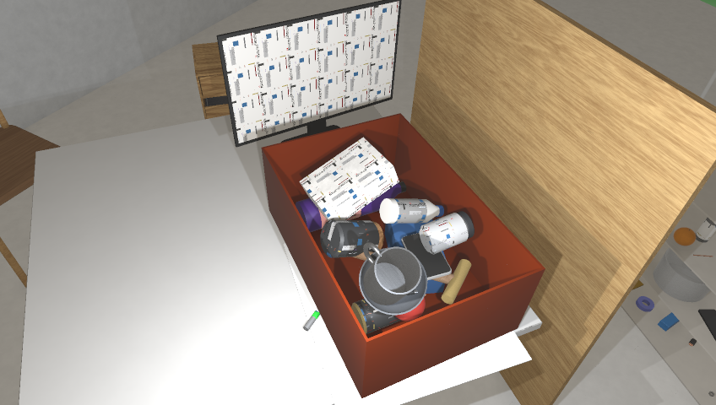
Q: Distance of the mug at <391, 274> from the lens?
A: 1.03 meters
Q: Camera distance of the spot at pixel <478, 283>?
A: 1.24 meters
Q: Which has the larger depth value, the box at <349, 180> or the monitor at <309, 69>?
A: the monitor
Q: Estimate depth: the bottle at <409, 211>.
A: 1.18 meters
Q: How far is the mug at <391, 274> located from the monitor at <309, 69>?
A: 0.68 meters
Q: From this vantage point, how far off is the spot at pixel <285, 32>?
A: 1.29 meters
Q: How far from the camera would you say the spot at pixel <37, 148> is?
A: 2.09 meters
